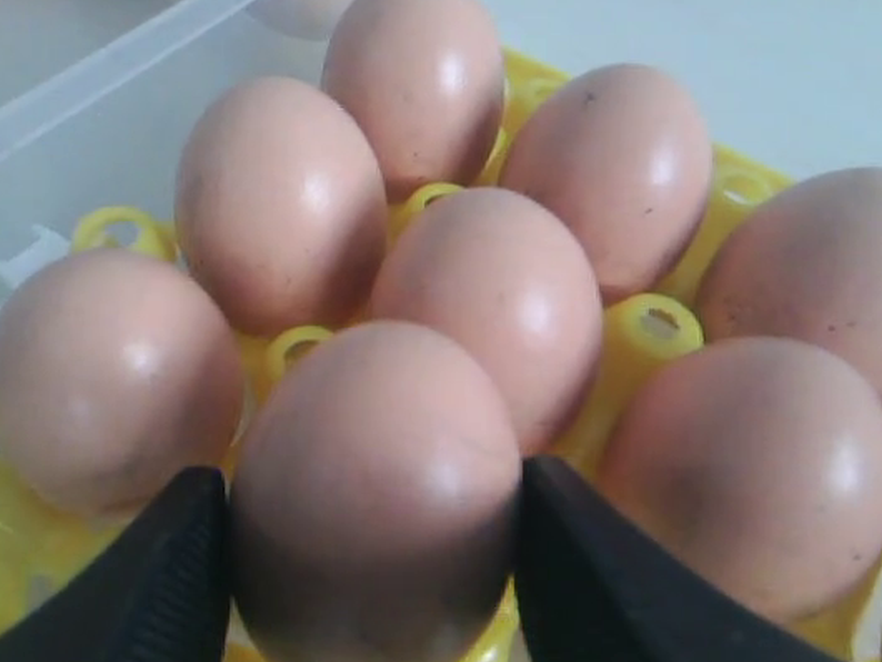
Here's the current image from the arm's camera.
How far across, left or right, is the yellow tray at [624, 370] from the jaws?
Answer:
4.7 cm to the right
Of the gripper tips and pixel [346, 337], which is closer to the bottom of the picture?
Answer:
the gripper tips
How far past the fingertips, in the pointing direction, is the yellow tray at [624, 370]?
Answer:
about 3.2 cm
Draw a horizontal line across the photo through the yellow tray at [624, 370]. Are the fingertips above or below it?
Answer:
below
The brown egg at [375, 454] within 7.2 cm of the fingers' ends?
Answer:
yes
